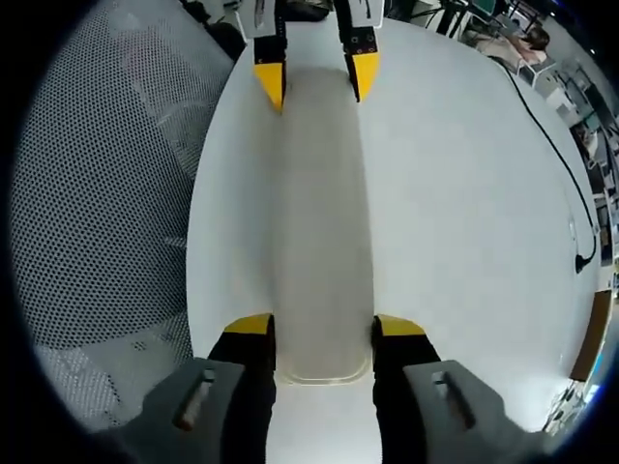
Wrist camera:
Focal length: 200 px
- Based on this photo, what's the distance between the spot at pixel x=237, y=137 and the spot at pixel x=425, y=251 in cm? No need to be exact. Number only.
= 18
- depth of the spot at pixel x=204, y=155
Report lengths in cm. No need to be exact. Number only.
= 15
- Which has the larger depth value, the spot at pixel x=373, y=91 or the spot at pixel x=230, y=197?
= spot at pixel x=373, y=91
